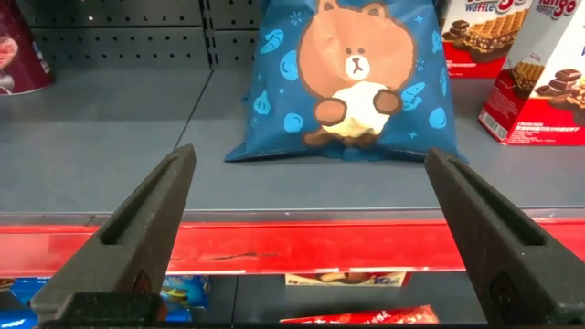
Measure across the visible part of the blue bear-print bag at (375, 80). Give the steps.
Real span ≈ 16.3 cm
Edge pixels: (251, 80), (448, 80)
Span in pixels = 448 − 251 = 197 px
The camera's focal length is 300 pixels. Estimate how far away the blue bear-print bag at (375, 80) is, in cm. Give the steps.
Distance from the camera = focal length × real span / span in pixels = 300 × 16.3 / 197 = 24.8 cm
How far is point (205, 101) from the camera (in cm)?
36.9
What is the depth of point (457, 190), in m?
0.10
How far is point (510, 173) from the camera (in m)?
0.26
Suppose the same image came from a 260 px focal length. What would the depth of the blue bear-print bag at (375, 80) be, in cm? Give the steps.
Distance from the camera = focal length × real span / span in pixels = 260 × 16.3 / 197 = 21.5 cm
